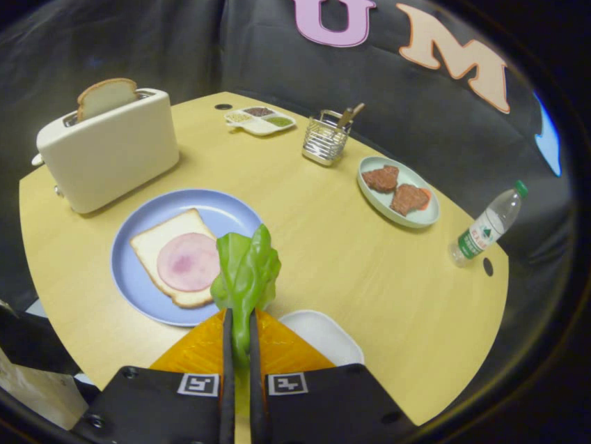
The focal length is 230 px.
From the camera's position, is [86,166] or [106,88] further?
[86,166]

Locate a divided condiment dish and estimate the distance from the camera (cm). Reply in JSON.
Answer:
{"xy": [260, 120], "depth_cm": 53.9}

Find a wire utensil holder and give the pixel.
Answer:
(325, 139)

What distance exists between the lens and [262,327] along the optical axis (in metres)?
0.12

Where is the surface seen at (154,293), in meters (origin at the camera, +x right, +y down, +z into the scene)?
(-0.157, 0.096, 0.212)

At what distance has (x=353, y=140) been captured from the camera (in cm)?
60.5

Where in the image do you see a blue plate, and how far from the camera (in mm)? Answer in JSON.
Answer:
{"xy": [135, 282], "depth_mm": 211}

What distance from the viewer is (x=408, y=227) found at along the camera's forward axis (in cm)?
41.2

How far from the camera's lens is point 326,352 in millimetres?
227

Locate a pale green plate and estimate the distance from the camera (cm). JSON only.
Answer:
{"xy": [422, 217], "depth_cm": 42.4}

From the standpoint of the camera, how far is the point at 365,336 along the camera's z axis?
0.26 m

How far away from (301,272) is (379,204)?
20.6cm

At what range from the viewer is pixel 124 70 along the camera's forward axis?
46.7 cm

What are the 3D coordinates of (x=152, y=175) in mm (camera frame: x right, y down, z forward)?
(-238, -93, 325)

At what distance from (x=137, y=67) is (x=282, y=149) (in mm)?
707

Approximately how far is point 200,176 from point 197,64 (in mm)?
752

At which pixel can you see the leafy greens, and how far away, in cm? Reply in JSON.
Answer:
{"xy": [246, 273], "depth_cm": 13.9}

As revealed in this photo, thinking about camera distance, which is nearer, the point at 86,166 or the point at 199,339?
the point at 199,339

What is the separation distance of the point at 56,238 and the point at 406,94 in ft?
2.98

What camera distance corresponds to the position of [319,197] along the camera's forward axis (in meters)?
0.41

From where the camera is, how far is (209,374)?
0.06 meters

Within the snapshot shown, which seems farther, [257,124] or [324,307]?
[257,124]

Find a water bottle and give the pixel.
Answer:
[485,227]
